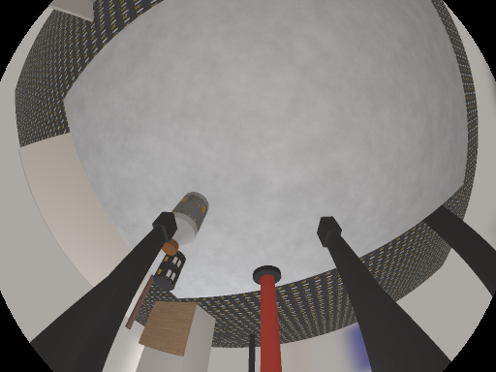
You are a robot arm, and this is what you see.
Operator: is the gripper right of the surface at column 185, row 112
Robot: yes
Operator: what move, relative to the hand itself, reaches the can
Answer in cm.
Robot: left 21.9, down 29.6 and forward 16.3
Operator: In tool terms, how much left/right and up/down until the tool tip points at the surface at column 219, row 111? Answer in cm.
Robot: left 6.6 and up 8.2
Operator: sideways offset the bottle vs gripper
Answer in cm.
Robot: left 11.4
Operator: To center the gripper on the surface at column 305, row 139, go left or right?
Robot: right
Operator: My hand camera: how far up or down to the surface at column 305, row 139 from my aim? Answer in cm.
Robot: up 2.6
